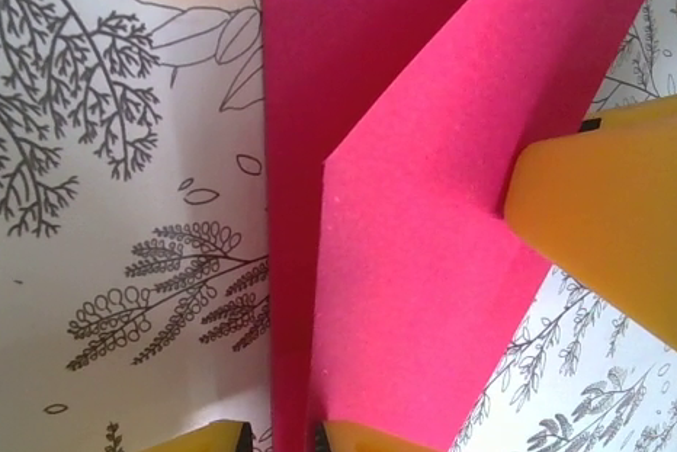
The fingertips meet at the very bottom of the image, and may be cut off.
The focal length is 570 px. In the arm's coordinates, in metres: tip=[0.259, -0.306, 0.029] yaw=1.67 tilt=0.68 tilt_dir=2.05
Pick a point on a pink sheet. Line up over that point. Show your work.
Pink sheet: at (424, 281)
Spot straight below the gripper: (235, 408)
Offset right in the image ≈ 0.046 m
Offset up in the image ≈ 0.017 m
Image right, in the arm's axes = (cos(yaw), sin(yaw)) = (cos(1.67), sin(1.67)) = (-0.099, 0.995)
Image up, in the arm's axes = (-sin(yaw), cos(yaw)) = (-0.995, -0.099)
Move = offset right × image right + offset up × image up = 0.046 × (-0.099, 0.995) + 0.017 × (-0.995, -0.099) = (-0.021, 0.044) m
Target = tip + move = (0.259, -0.306) + (-0.021, 0.044) = (0.238, -0.262) m
Length of the move = √((-0.021)² + 0.044²) = 0.049 m
Lined up before moving (within 0.02 m)? 0.049 ≥ 0.02, so no
